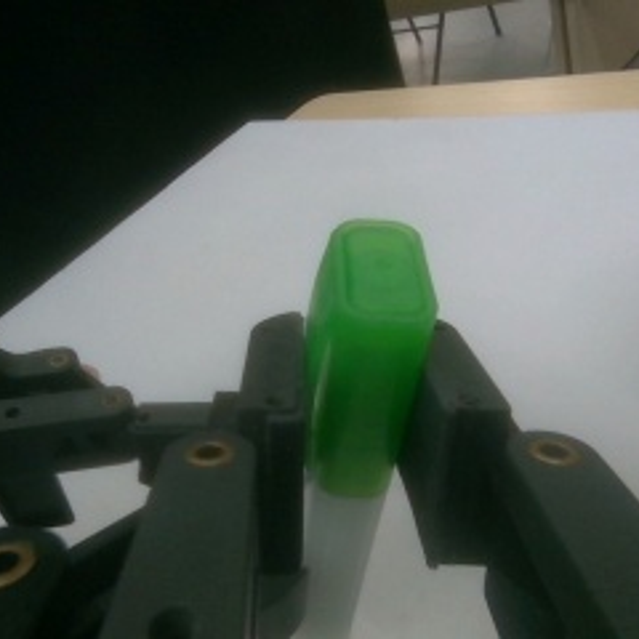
length (the green cap) (cm): 5
